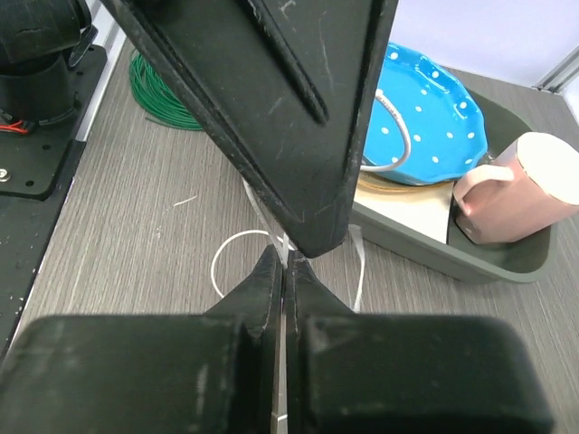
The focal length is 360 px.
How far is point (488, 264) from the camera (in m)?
0.307
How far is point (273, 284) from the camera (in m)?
0.102
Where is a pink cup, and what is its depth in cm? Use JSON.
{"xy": [509, 198], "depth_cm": 32.4}
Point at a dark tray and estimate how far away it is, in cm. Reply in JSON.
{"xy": [521, 261], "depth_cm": 35.1}
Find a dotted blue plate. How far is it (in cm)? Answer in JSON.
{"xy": [443, 117], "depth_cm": 39.2}
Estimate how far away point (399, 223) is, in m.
0.305
